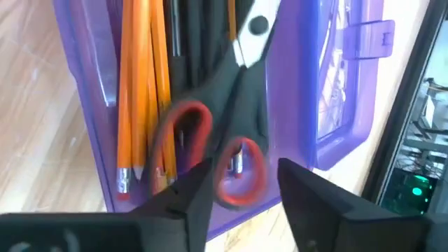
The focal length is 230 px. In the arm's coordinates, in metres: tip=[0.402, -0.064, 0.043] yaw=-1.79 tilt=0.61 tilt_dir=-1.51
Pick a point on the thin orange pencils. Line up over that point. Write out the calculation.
Thin orange pencils: pixel (136, 91)
Spot straight below the gripper: (207, 147)
Error right in the picture ≈ -0.040 m
Error up in the picture ≈ 0.035 m
Picture right, in the arm's axes = (cos(yaw), sin(yaw)) = (cos(-1.79), sin(-1.79)) = (-0.217, -0.976)
Picture up, in the arm's axes = (-sin(yaw), cos(yaw)) = (0.976, -0.217)
Move = error right × picture right + error up × picture up = -0.040 × (-0.217, -0.976) + 0.035 × (0.976, -0.217) = (0.043, 0.031) m
Goal = tip + move = (0.402, -0.064) + (0.043, 0.031) = (0.445, -0.033) m
Length of the move = √(0.043² + 0.031²) = 0.053 m
Lined up before the move (within 0.02 m)? 0.053 ≥ 0.02, so no
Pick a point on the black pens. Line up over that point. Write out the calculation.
Black pens: pixel (192, 35)
Spot straight below the gripper: (207, 147)
Error right in the picture ≈ -0.005 m
Error up in the picture ≈ 0.065 m
Picture right, in the arm's axes = (cos(yaw), sin(yaw)) = (cos(-1.79), sin(-1.79)) = (-0.217, -0.976)
Picture up, in the arm's axes = (-sin(yaw), cos(yaw)) = (0.976, -0.217)
Move = error right × picture right + error up × picture up = -0.005 × (-0.217, -0.976) + 0.065 × (0.976, -0.217) = (0.065, -0.009) m
Goal = tip + move = (0.402, -0.064) + (0.065, -0.009) = (0.467, -0.073) m
Length of the move = √(0.065² + (-0.009)²) = 0.066 m
Lined up before the move (within 0.02 m)? 0.066 ≥ 0.02, so no
